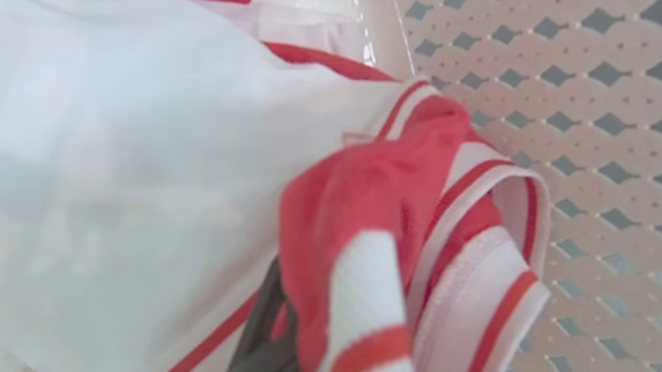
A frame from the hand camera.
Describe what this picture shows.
A blurry close-up shows white fabric with red trim and striped edges bunched up near a dark gripper, with a pale surface full of diamond-shaped holes on the right.

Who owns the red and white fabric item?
The photo can't tell me who owns it.

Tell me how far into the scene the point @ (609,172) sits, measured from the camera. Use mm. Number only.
143

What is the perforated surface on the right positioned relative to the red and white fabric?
The perforated surface is under or behind the red and white fabric.

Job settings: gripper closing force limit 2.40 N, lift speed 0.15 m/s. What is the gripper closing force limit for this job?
2.40 N

